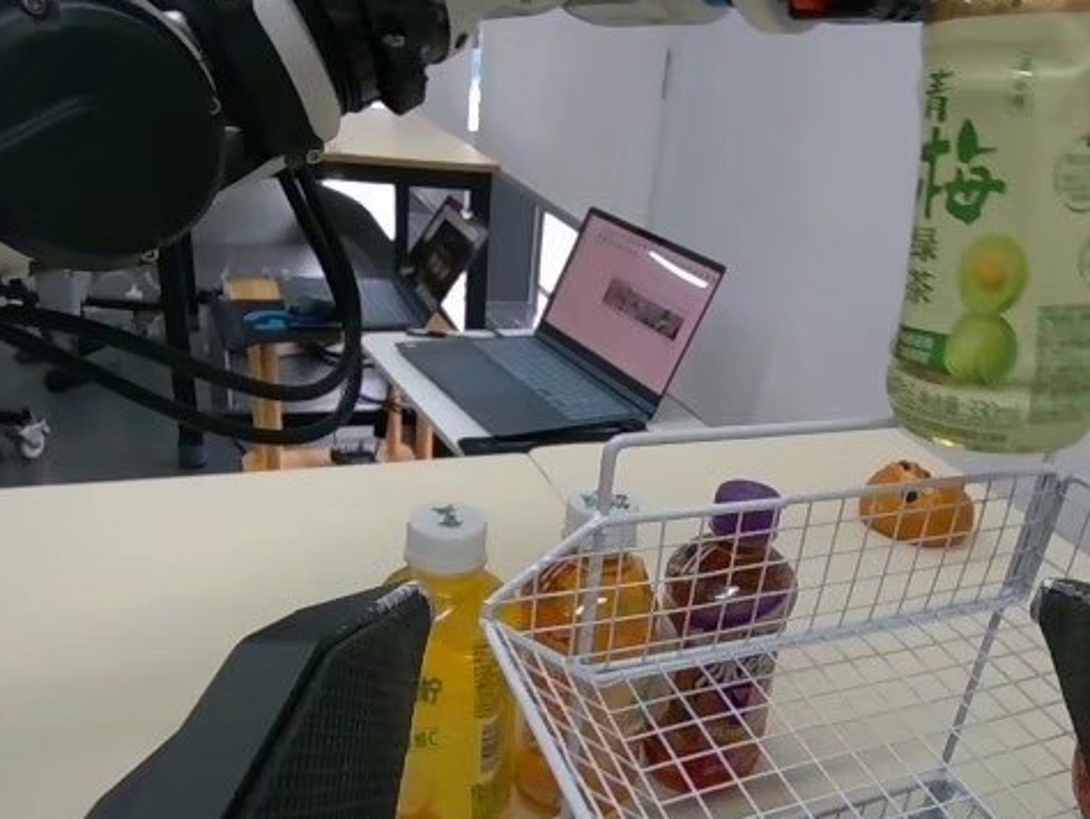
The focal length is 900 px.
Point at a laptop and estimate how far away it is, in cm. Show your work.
Pixel: (633, 293)
Edges: (474, 418), (702, 258)
Size in pixels = √((702 - 474)² + (418 - 258)²) = 279 px
Actual size ≈ 35.0 cm
Depth = focal length · actual size / size in pixels = 900 · 35.0 / 279 = 112.9 cm
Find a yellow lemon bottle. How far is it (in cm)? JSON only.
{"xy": [461, 758], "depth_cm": 35.2}
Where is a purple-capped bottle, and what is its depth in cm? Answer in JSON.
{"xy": [725, 585], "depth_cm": 39.3}
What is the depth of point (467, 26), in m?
0.282
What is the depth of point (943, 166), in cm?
21.8
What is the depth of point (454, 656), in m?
0.331
